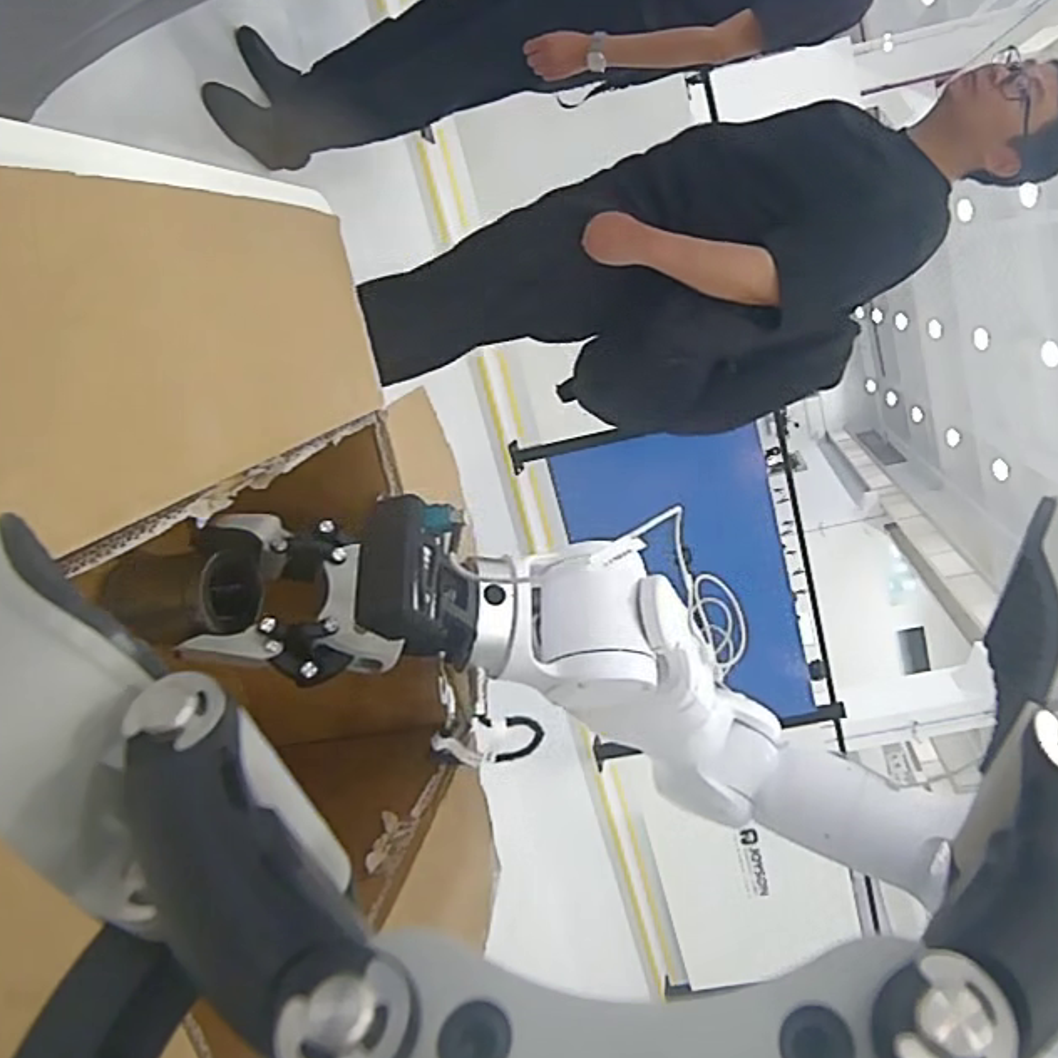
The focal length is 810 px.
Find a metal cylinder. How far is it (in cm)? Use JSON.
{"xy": [173, 601], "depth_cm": 42.1}
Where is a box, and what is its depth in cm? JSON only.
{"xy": [114, 392], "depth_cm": 26.5}
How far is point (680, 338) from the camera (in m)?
1.32
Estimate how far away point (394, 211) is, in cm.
275.2
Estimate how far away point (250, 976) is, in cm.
6.4
